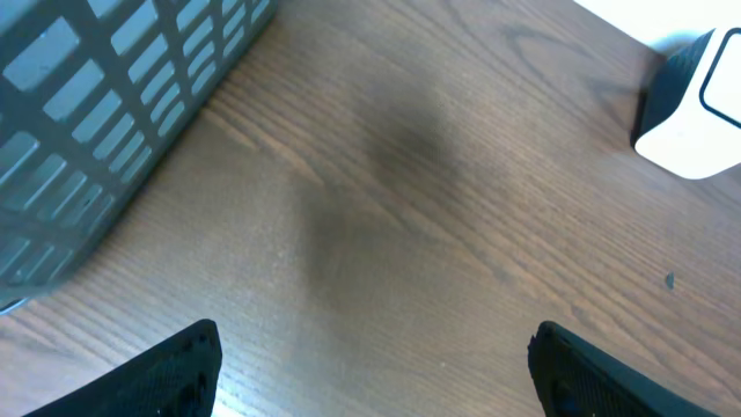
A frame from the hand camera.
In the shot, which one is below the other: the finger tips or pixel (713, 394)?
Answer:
pixel (713, 394)
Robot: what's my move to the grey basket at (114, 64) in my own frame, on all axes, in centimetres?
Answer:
left 10.8 cm, up 5.8 cm and forward 9.6 cm
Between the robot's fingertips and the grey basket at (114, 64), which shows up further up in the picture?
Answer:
the grey basket at (114, 64)
